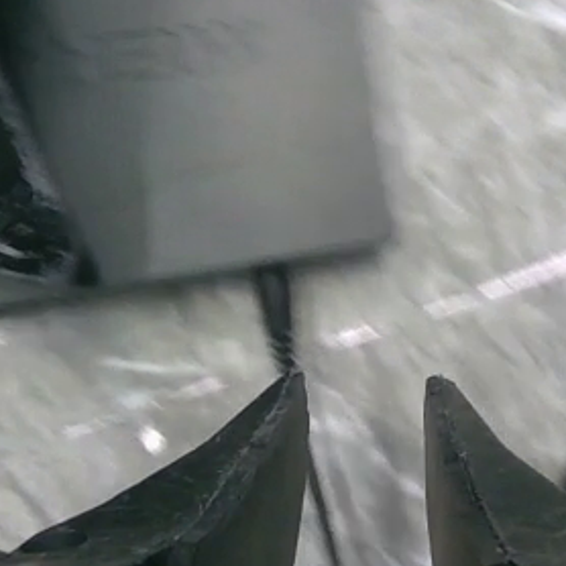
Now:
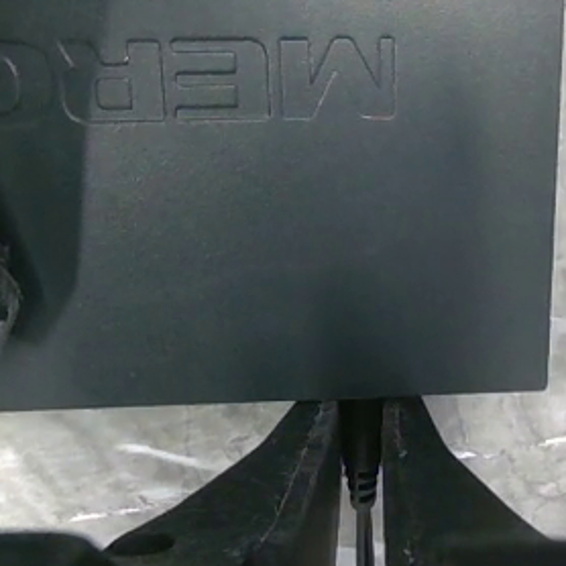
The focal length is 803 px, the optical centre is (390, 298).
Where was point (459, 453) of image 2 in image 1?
[359, 328]
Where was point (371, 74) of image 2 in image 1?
[240, 28]
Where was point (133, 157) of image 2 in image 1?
[93, 101]
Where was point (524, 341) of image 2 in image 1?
[374, 186]
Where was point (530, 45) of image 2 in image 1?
out of view
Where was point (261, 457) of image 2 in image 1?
on the gripper
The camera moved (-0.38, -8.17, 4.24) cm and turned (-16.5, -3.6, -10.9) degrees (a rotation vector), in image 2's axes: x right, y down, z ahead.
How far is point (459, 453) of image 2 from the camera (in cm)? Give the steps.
Match in image 1: (359, 328)
Lens distortion: small
With the camera's turn undone = (359, 328) rotated by (16.5, 3.6, 10.9) degrees = (427, 92)
Parallax in y = 92 - 453 = -361 px
Pixels from centre = 92 - 298 = -206 px
Depth = (focal length · move down - pixels from centre · move ahead) / parallax = (803 · (-8.17) - (-206) · 4.24) / (-361) = (-6560.51 - (-873.44)) / (-361) = -5687.07 / (-361) = 15.8 cm
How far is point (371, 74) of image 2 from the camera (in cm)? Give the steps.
Match in image 1: (240, 28)
Lens distortion: small
With the camera's turn undone = (240, 28) rotated by (16.5, 3.6, 10.9) degrees = (358, -285)
Parallax in y = -285 - 74 = -359 px
Pixels from centre = -285 - 298 = -583 px
Depth = (focal length · move down - pixels from centre · move ahead) / parallax = (803 · (-8.17) - (-583) · 4.24) / (-359) = (-6560.51 - (-2471.92)) / (-359) = -4088.59 / (-359) = 11.4 cm
